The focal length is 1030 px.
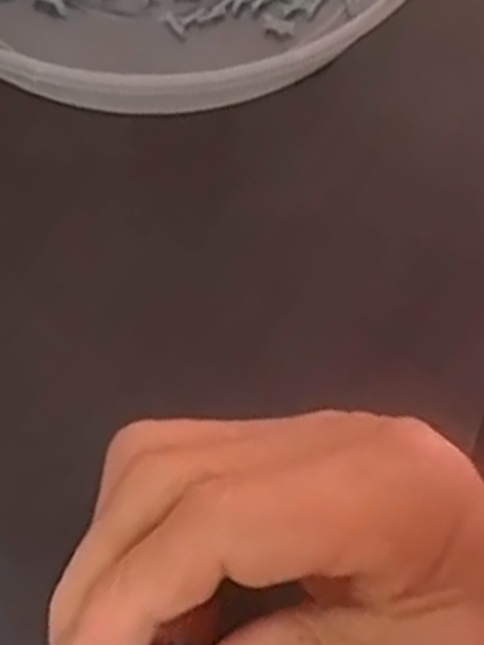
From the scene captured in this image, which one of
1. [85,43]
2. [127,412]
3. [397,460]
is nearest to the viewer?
[397,460]

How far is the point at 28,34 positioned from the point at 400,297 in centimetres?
17.7

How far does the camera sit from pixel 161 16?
0.401 metres

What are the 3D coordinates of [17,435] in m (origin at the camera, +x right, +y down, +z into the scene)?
(-0.072, 0.036, 0.328)

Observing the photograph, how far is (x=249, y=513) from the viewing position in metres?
0.202

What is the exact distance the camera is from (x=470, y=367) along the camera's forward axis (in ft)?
1.126

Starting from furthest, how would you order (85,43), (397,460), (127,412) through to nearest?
(85,43), (127,412), (397,460)

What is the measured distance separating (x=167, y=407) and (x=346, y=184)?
0.342ft

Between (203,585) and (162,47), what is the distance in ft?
0.816

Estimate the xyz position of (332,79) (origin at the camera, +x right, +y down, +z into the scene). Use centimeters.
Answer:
(3.4, -9.1, 38.1)

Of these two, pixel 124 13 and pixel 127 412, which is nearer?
pixel 127 412

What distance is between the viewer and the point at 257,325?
0.349m

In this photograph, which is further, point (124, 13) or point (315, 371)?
point (124, 13)

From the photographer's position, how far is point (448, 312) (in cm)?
35.2

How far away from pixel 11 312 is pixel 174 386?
6.1 cm

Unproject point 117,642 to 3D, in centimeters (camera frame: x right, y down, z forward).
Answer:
(-2.4, 6.2, 20.4)

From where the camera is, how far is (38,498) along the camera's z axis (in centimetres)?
31.8

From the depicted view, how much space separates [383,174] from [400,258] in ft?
0.113

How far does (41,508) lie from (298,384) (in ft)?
0.302

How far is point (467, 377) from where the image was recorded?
342mm

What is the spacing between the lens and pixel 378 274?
0.357 metres

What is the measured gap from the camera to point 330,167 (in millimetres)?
370
